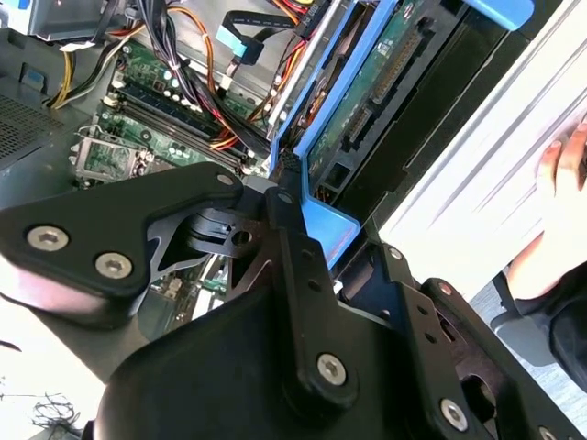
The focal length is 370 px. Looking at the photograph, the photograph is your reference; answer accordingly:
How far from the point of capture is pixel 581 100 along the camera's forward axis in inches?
15.21

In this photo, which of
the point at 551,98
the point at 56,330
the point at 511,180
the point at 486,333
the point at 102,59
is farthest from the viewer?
the point at 511,180

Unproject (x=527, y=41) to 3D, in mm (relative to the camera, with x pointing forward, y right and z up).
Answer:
(199, 130, 98)

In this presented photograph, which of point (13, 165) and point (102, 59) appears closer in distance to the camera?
point (13, 165)

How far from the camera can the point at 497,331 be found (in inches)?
27.30

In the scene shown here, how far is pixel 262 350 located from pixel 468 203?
442mm

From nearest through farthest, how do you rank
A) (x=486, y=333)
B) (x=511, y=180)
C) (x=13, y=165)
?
(x=486, y=333), (x=13, y=165), (x=511, y=180)

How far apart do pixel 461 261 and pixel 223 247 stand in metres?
0.46

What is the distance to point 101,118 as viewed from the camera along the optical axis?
0.37 meters

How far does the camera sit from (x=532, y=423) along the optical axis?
0.246 feet

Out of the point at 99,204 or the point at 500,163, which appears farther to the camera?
the point at 500,163

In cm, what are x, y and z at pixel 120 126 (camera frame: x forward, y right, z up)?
(38.0, -18.0, 9.6)

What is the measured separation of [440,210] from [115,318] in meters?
0.44

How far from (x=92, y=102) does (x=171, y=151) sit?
0.10 metres

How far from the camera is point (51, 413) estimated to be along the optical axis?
6.128 feet

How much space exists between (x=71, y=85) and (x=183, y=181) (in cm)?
34.6

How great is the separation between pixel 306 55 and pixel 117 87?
8.34 inches

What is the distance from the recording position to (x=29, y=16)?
0.20m

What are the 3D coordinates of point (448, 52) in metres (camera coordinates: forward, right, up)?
(0.109, 0.047, 0.050)

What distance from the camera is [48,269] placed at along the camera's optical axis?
0.197 feet

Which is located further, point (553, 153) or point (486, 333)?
point (553, 153)

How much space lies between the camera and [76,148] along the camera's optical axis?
14.33 inches

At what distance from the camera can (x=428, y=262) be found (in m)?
0.49
